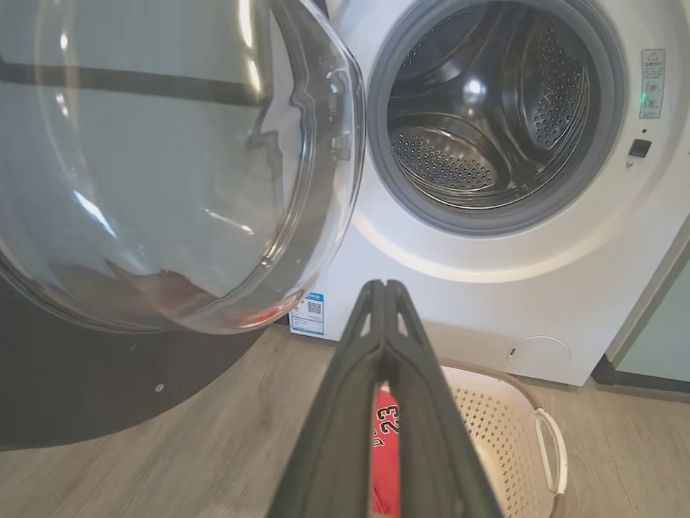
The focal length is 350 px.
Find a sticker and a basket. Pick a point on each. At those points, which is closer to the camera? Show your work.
Sticker: pixel (652, 56), depth ≈ 40.2 cm
Basket: pixel (506, 419), depth ≈ 54.0 cm
Comparison: 40.2 < 54.0
Answer: sticker
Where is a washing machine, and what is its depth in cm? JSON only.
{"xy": [621, 69], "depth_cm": 41.4}
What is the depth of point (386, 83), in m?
0.466
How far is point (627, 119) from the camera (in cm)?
44.4
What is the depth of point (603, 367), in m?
0.704
